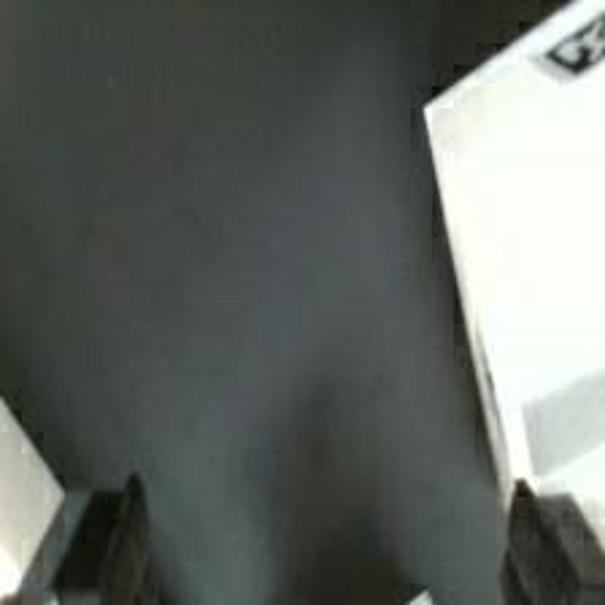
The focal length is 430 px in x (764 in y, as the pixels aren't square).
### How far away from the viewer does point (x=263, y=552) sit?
roughly 200 mm

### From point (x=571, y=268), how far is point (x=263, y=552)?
roughly 144 mm

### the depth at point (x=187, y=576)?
roughly 206 mm

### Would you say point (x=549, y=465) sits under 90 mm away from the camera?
no

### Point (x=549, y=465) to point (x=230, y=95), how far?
roughly 152 mm

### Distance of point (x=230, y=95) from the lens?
roughly 150 mm

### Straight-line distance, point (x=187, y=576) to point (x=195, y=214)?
roughly 105 mm

